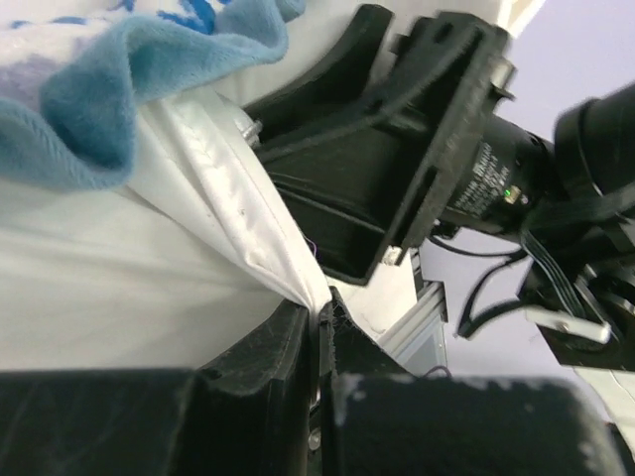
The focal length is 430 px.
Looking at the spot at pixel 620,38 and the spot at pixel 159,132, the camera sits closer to the spot at pixel 159,132.
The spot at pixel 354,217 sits 0.164 meters from the camera.
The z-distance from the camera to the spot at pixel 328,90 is 0.187 meters.
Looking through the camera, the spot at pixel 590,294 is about 0.209 meters away.
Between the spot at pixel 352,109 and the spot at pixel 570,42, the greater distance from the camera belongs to the spot at pixel 570,42.
